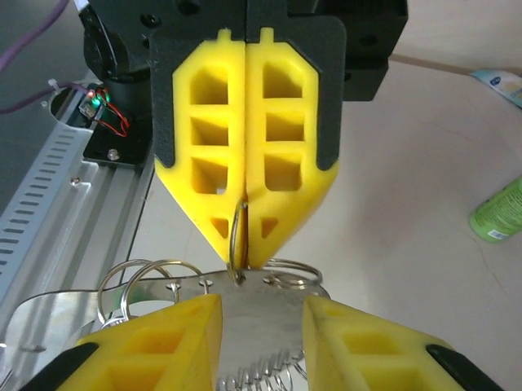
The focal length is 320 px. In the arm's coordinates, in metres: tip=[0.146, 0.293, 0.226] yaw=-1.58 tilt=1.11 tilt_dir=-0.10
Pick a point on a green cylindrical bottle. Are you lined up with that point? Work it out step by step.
Green cylindrical bottle: at (495, 220)
Going straight down, the gripper lands at: (260, 315)
Error right in the image ≈ 0.319 m
Error up in the image ≈ 0.177 m
Image right, in the arm's axes = (cos(yaw), sin(yaw)) = (cos(-1.58), sin(-1.58)) = (-0.009, -1.000)
Image up, in the arm's axes = (-sin(yaw), cos(yaw)) = (1.000, -0.009)
Move = error right × image right + error up × image up = 0.319 × (-0.009, -1.000) + 0.177 × (1.000, -0.009) = (0.174, -0.321) m
Goal = tip + move = (0.146, 0.293) + (0.174, -0.321) = (0.320, -0.028) m
Distance to move = √(0.174² + (-0.321)²) = 0.365 m
Lined up (within 0.02 m)? 0.365 ≥ 0.02, so no
